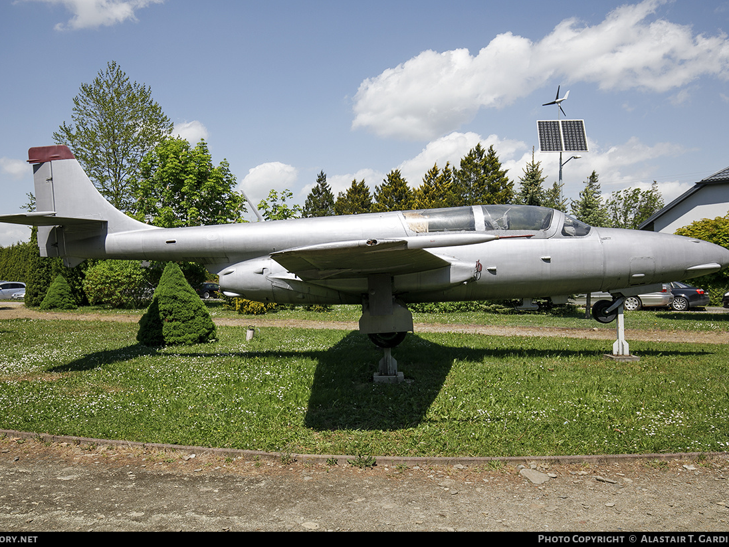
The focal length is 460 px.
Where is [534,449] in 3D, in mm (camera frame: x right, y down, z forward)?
(1982, 2055, 5429)

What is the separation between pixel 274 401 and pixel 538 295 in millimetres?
5344

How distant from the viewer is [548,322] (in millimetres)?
18308

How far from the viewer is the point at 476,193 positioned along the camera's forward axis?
49.3 meters

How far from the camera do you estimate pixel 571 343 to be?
1226 centimetres

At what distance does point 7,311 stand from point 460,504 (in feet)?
93.1

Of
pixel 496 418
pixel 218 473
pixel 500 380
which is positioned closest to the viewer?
pixel 218 473

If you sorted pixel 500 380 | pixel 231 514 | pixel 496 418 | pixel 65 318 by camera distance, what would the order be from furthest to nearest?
pixel 65 318 → pixel 500 380 → pixel 496 418 → pixel 231 514

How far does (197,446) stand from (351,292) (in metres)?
3.89

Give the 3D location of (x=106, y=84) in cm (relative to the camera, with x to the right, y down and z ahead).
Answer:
(-2082, -1528, 3679)

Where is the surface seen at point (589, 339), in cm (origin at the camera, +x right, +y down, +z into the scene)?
(647, 189, 1341)

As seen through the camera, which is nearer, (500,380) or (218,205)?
(500,380)

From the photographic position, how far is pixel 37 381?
8727 mm

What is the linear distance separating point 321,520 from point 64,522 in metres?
2.27

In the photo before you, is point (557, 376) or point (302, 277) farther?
point (557, 376)

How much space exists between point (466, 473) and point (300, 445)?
6.62ft

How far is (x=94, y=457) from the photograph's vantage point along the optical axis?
18.3 ft

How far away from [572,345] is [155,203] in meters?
23.7

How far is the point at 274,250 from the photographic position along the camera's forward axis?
8582 mm

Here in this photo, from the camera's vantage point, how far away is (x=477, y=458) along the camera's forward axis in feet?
17.1

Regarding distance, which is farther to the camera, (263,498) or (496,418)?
(496,418)

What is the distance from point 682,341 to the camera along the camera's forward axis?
13.1 m

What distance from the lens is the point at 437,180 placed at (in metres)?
48.0
